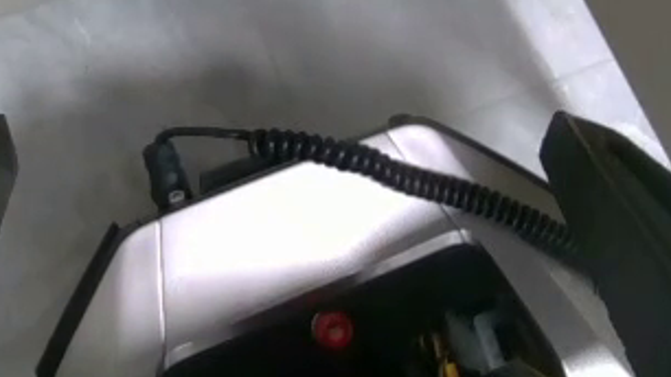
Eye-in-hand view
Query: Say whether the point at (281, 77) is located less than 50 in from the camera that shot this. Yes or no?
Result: yes
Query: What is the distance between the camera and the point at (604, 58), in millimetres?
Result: Roughly 850 mm.
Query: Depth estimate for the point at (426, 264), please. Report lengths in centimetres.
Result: 54.9 cm.
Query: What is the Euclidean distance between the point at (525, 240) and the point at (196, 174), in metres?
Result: 0.254 m
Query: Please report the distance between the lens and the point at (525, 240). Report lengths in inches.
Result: Approximately 22.2 in.
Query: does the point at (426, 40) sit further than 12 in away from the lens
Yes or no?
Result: yes
